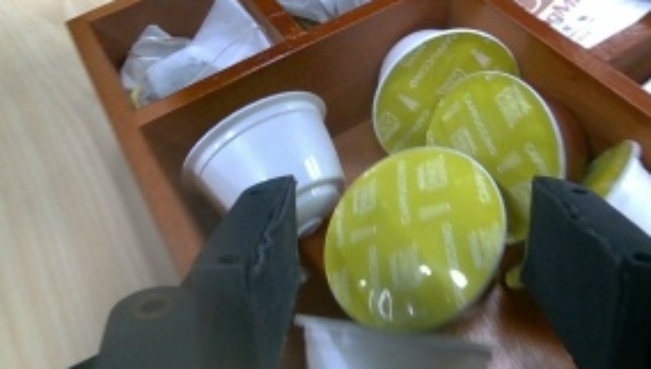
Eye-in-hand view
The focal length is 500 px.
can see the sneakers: no
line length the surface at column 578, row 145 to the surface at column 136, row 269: 156mm
